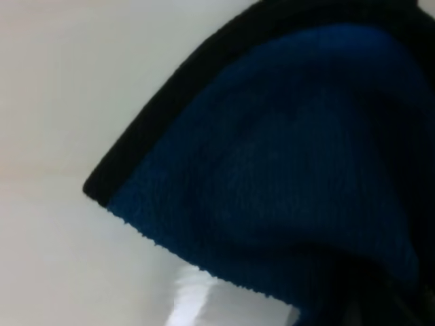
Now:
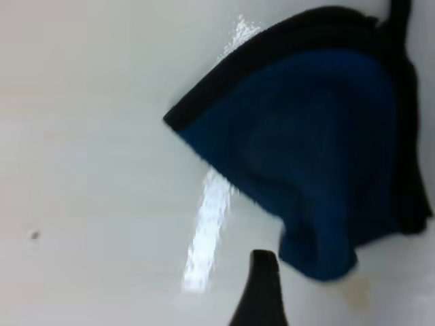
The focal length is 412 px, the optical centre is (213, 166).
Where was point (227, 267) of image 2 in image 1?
out of view
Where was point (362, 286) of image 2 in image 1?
out of view
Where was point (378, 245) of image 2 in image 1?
out of view
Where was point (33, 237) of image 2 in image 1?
out of view
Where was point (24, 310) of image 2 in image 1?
out of view
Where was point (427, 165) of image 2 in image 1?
out of view
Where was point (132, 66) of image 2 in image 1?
out of view
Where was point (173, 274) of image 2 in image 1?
out of view
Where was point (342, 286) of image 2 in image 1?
out of view
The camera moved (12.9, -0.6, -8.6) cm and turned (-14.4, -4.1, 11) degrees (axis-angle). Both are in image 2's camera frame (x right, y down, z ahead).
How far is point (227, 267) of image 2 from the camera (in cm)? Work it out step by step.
In image 1: out of view, so can't triangulate
Depth ~ 24.2 cm
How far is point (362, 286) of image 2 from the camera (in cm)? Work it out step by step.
In image 1: out of view, so can't triangulate
Depth ~ 23.9 cm
